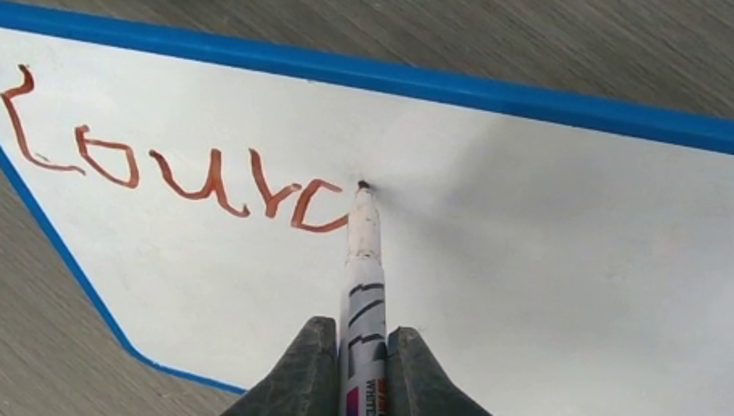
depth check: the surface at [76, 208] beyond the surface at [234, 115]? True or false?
True.
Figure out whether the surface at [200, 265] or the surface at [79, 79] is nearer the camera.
The surface at [79, 79].
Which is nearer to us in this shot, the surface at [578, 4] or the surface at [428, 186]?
The surface at [428, 186].
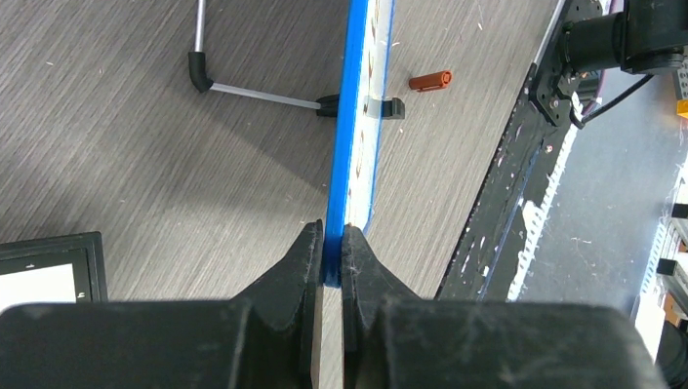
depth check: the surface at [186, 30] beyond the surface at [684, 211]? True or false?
False.
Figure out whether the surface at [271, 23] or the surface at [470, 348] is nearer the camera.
The surface at [470, 348].
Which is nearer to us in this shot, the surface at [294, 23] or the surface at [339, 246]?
The surface at [339, 246].
